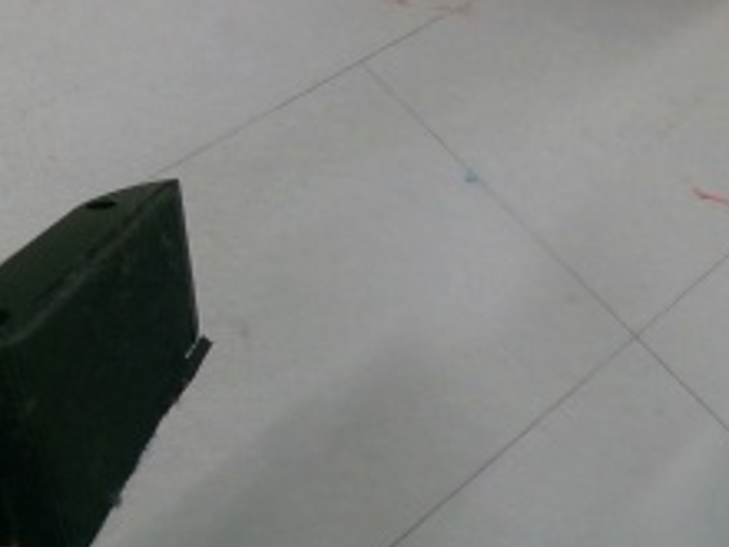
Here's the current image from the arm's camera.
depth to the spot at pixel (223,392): 0.139 m
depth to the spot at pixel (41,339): 0.069 m
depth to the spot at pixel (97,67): 0.177 m
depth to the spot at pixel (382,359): 0.141 m
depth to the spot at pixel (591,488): 0.128 m
